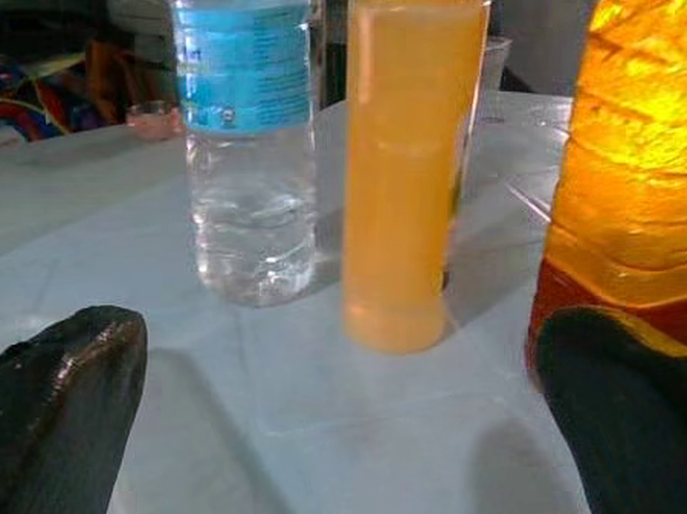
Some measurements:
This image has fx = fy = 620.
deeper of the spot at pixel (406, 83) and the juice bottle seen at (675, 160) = spot at pixel (406, 83)
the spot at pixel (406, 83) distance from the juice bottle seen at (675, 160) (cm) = 9.2
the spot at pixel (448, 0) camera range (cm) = 21.5
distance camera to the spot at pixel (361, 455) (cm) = 22.6
